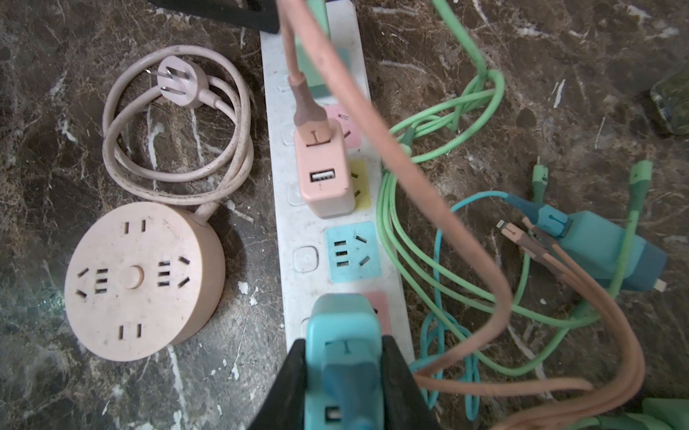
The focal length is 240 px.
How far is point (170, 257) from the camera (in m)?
0.166
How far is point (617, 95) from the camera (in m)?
0.195
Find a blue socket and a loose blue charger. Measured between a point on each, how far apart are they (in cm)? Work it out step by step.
Blue socket: pixel (352, 251), depth ≈ 15.7 cm
Loose blue charger: pixel (611, 253), depth ≈ 13.8 cm
Difference in the image plane ≈ 14.8 cm
Depth difference = 15.7 - 13.8 = 1.9 cm
Straight-line distance = √(difference in the image plane² + depth difference²) = √(14.8² + 1.9²) = 14.9 cm
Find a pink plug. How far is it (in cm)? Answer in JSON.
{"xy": [324, 175], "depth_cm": 12.1}
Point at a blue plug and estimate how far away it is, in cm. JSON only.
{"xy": [343, 335], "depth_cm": 7.7}
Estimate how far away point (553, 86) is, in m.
0.200
